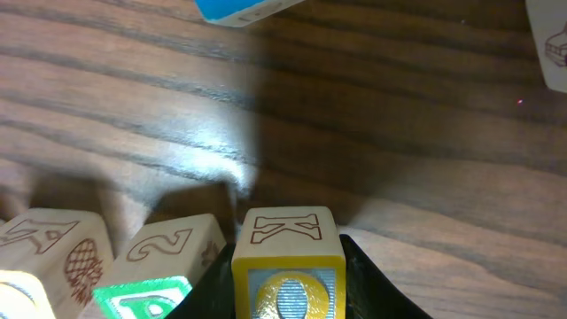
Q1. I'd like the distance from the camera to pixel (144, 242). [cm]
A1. It's 9.5 cm away.

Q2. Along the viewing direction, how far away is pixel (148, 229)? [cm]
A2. Approximately 10.1 cm.

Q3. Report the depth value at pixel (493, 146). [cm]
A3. Maybe 8.9 cm.

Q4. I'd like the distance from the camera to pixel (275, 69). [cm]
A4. It's 8.4 cm away.

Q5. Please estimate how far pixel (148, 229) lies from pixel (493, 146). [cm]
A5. Estimated: 11.8 cm.

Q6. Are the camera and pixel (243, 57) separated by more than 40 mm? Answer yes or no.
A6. Yes

